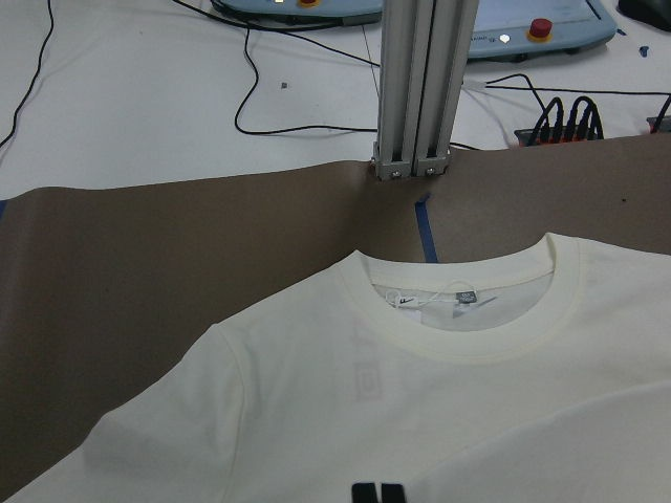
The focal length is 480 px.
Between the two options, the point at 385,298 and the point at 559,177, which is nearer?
the point at 385,298

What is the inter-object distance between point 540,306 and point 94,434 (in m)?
0.345

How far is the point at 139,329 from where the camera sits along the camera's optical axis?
387mm

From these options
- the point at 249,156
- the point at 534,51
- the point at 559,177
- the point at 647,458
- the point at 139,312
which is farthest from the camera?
the point at 534,51

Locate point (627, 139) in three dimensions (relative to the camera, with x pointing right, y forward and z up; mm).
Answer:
(290, 483, 110)

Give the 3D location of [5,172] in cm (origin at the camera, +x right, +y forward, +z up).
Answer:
(-43.9, 64.0, 10.3)

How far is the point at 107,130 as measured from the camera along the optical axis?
67.8 centimetres

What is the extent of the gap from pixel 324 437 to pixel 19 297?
0.933 feet

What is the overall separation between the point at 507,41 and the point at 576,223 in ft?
1.284

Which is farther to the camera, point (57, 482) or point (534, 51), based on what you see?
point (534, 51)

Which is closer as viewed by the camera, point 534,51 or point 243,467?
point 243,467

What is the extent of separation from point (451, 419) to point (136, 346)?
244 millimetres

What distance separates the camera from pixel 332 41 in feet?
2.542

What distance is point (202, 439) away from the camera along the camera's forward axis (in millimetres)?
337

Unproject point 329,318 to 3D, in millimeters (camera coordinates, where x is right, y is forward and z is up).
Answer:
(-6, 385, -54)

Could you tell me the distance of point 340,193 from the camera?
459mm

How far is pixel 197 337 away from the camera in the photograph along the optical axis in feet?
1.252

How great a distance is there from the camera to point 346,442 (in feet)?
1.088

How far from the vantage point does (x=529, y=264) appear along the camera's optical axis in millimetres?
406

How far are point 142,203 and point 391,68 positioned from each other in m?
0.264

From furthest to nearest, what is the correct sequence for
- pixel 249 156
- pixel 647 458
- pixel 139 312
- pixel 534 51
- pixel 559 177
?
1. pixel 534 51
2. pixel 249 156
3. pixel 559 177
4. pixel 139 312
5. pixel 647 458

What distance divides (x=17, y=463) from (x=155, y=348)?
0.381ft

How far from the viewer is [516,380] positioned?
35.2 cm
